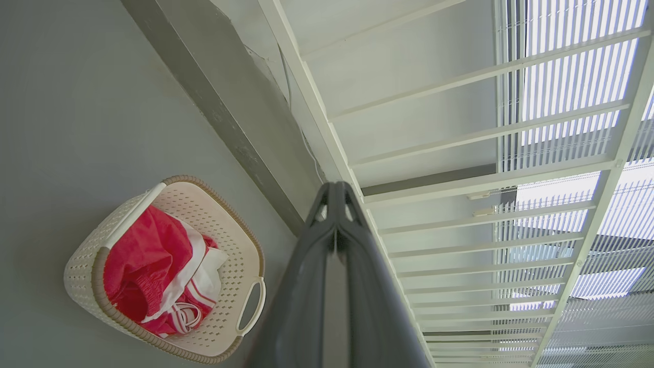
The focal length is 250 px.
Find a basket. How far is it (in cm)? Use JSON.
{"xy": [180, 196], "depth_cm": 43.6}
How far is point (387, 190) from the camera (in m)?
1.26
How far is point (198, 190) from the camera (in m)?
0.44
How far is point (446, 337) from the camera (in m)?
1.51
